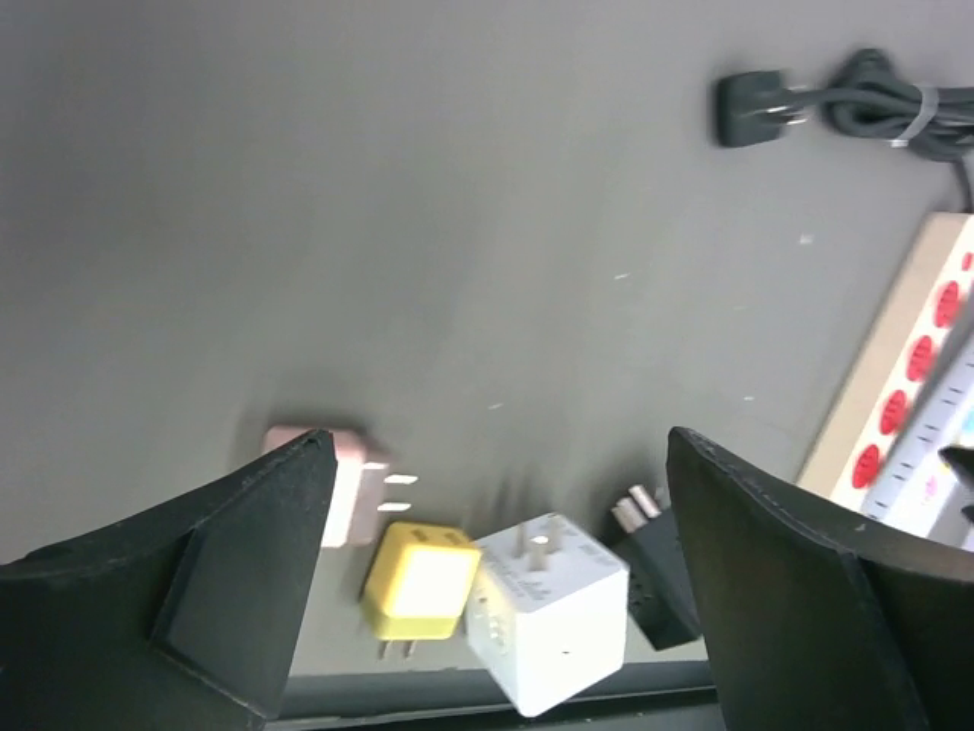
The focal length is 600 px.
> Do you know how wide the plug @ (x=545, y=608) is?
I'd say 3.4 inches.
